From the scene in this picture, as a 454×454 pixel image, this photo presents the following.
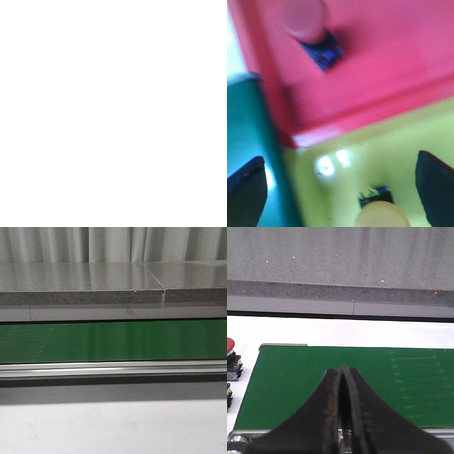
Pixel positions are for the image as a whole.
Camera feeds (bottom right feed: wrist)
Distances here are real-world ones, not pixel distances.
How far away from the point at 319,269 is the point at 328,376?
526 millimetres

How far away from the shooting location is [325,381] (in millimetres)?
95

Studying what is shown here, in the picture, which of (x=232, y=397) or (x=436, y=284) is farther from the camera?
(x=436, y=284)

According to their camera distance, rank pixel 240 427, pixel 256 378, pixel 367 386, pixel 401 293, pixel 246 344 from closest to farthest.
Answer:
pixel 367 386 < pixel 240 427 < pixel 256 378 < pixel 246 344 < pixel 401 293

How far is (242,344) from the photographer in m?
0.49

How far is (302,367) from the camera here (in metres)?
0.36

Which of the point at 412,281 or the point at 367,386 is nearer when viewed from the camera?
the point at 367,386

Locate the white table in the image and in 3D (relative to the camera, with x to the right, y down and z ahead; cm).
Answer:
(330, 328), at (-2.6, -2.9, 55.8)

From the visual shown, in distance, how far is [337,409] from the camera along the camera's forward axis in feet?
0.25

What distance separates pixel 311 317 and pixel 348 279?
13.1 centimetres

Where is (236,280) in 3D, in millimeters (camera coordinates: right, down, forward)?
(-229, -133, 513)

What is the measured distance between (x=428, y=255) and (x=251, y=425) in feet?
2.21

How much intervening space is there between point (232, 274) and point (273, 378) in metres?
0.32

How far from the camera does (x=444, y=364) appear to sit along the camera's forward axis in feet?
1.27

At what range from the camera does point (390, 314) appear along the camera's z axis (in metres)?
0.60

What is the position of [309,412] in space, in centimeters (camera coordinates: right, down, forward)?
(-1.0, 2.2, 7.2)

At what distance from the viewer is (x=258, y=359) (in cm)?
37.1

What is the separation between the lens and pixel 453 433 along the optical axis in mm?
304
